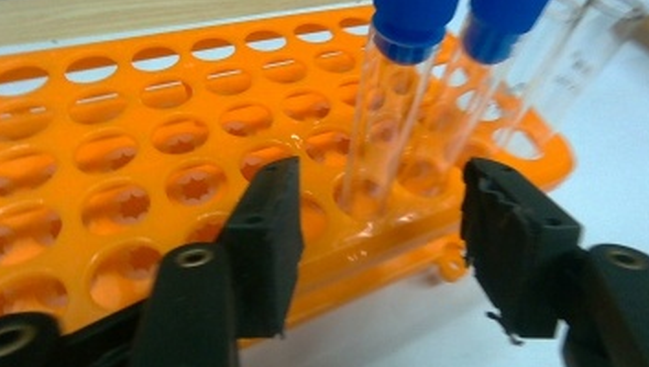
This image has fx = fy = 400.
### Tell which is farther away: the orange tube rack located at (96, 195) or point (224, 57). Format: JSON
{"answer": "point (224, 57)"}

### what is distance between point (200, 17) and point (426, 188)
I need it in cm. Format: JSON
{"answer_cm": 24.9}

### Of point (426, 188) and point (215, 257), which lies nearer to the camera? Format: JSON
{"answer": "point (215, 257)"}

